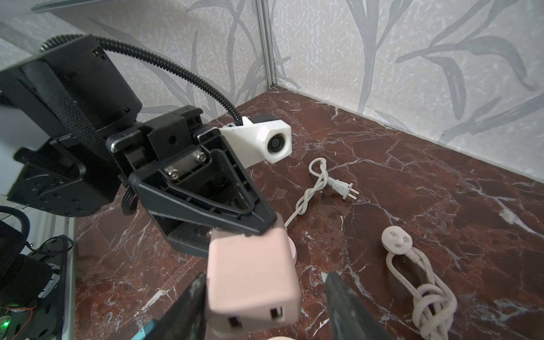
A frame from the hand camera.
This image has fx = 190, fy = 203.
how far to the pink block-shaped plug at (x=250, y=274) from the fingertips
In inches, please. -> 0.5 in
